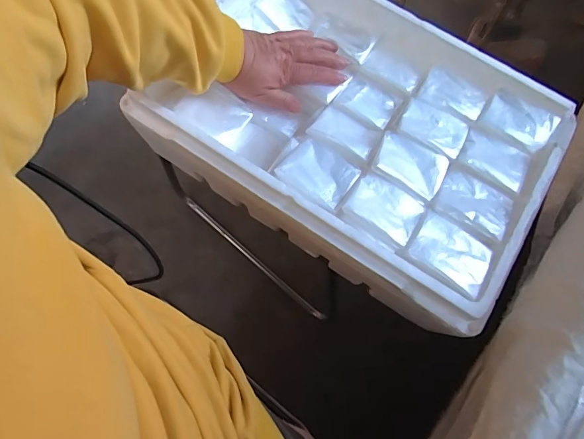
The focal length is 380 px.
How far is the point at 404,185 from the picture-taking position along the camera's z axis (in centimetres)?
42.1

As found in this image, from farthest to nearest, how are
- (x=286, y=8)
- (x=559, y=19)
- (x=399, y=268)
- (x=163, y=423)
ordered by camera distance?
(x=559, y=19) > (x=286, y=8) > (x=399, y=268) > (x=163, y=423)

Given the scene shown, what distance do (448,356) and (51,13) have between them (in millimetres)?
781

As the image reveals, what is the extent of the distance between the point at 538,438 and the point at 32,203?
37.5 cm

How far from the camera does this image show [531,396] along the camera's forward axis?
30.6 centimetres

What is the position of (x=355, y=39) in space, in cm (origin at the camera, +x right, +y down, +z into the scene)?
(8.4, -23.8, 50.2)

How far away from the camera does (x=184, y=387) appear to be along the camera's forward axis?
278mm

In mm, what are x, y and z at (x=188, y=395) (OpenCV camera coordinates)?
(-77, 130, 280)

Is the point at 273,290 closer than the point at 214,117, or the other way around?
the point at 214,117

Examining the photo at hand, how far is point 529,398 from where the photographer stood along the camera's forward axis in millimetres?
306

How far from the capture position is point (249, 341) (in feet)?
2.893

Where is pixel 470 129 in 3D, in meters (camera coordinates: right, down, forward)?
(0.224, -0.113, 0.475)

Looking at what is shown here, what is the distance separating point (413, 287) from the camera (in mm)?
389

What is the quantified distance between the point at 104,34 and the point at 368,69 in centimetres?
33.2

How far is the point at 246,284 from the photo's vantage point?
2.993 feet

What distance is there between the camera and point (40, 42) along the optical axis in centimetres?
21.2

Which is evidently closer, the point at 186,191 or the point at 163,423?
the point at 163,423

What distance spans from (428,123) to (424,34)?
0.389 feet

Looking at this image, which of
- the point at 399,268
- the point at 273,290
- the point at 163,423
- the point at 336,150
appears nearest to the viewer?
the point at 163,423

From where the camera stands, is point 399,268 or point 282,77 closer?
point 399,268

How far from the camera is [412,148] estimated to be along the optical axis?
0.445 meters

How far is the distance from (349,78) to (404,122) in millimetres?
94

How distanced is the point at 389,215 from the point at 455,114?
6.85 inches
